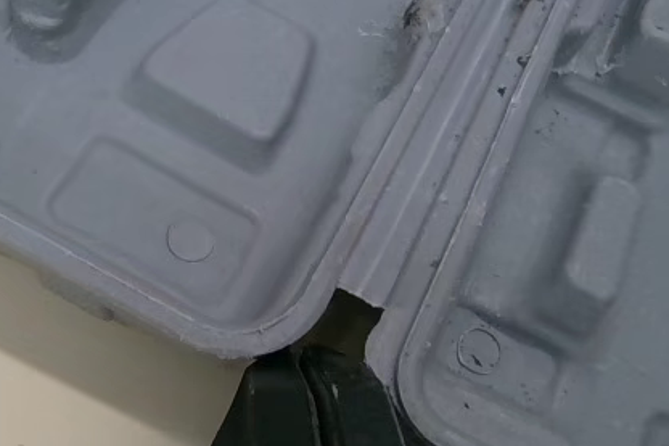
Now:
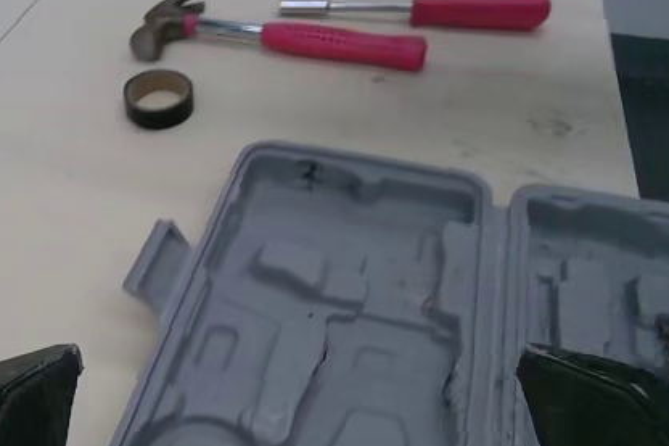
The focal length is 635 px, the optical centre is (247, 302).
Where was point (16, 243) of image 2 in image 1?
out of view
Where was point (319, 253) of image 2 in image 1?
out of view
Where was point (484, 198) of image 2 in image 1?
out of view
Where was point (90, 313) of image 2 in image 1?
out of view
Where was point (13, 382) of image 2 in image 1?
on the gripper
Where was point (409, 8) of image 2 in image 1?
out of view
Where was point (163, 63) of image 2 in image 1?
out of view
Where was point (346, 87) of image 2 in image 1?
out of view
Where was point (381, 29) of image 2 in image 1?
out of view
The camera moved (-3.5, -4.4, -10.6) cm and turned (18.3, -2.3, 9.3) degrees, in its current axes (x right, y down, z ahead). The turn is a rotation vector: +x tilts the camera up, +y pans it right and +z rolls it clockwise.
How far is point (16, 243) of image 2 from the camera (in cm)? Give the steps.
Same point in image 1: out of view, so can't triangulate
Depth by eye ≈ 30.9 cm
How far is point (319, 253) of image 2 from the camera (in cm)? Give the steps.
Same point in image 1: out of view, so can't triangulate
Depth by eye ≈ 28.0 cm
